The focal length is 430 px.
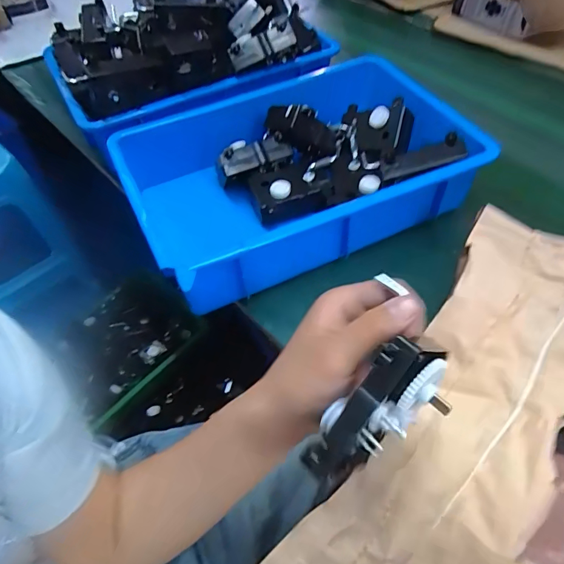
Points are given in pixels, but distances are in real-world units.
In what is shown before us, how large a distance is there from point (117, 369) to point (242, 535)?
2.245 feet

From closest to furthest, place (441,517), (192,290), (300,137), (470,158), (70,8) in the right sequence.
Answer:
(441,517), (192,290), (470,158), (300,137), (70,8)

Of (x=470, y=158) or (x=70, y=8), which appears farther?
(x=70, y=8)

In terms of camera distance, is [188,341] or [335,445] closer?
[335,445]

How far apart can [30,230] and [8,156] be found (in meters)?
0.215

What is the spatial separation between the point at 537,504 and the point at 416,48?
2.899 feet

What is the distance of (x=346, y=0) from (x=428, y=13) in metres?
0.222

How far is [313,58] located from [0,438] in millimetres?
641

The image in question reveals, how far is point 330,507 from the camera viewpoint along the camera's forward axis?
0.370 m

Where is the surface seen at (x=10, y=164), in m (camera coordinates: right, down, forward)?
(-0.771, -0.334, 1.219)

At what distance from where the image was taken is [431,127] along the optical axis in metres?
0.576

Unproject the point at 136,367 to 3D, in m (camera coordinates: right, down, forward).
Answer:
(-0.357, 0.211, 1.055)

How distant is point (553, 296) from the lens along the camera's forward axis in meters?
0.417

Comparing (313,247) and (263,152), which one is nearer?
(313,247)

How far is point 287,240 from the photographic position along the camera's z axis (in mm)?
450

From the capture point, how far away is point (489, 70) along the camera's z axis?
81.9 centimetres

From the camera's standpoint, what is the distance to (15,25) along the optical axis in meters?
1.024

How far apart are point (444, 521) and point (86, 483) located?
29.7 centimetres

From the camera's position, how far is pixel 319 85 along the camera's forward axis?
62.7cm

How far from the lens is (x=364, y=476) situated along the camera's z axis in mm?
382

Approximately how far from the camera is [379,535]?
1.138 feet

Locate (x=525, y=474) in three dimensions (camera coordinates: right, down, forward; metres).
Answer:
(0.195, 0.154, 0.343)

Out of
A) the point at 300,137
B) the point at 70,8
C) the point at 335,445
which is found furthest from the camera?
the point at 70,8
